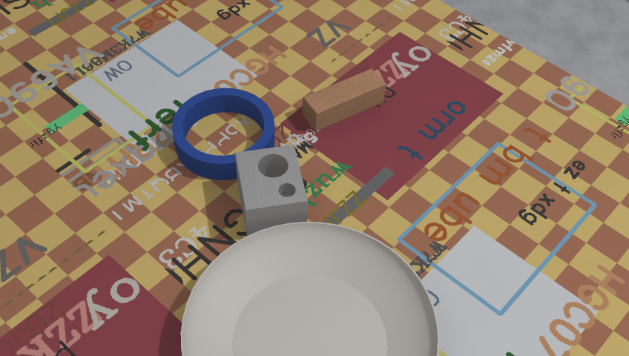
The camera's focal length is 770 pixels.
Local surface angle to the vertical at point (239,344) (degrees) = 90
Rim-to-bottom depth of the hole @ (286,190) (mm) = 15
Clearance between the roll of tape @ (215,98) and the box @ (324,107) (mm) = 34
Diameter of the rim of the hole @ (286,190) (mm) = 15
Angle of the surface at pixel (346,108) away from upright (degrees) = 0
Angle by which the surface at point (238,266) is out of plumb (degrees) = 58
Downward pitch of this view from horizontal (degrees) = 52
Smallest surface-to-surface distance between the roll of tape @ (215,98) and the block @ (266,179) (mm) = 6
